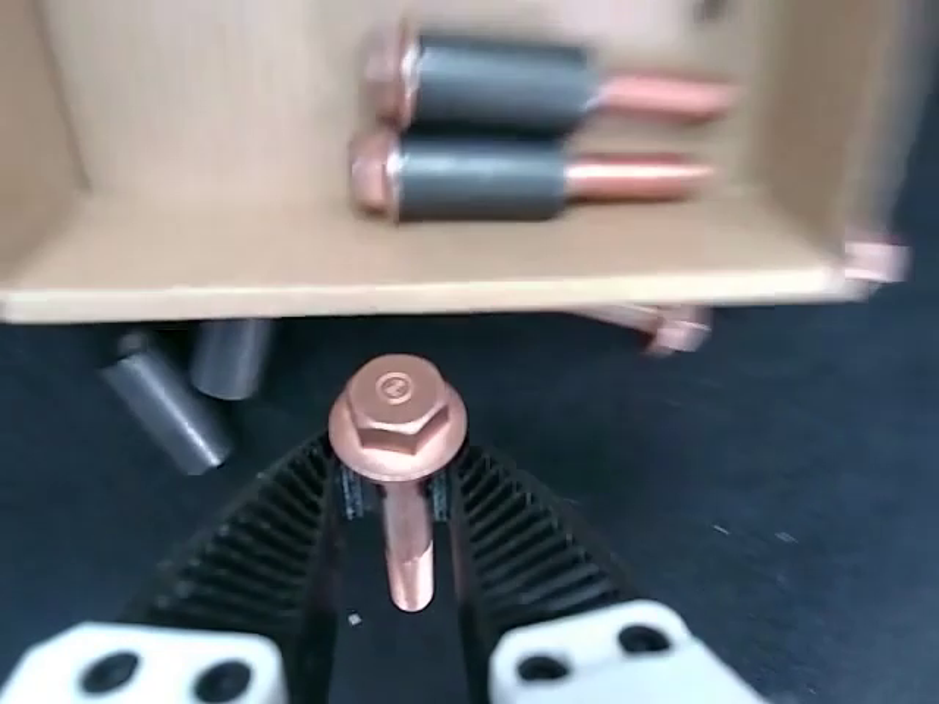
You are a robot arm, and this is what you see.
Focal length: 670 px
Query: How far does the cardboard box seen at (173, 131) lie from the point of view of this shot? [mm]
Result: 136 mm.
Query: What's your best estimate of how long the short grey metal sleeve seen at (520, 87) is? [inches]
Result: 1.3 in.
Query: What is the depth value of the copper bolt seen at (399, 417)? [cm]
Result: 10.9 cm.
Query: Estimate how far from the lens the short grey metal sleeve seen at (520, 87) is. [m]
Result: 0.119 m.
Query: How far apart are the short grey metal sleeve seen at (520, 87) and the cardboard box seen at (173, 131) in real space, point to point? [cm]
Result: 7.1 cm.
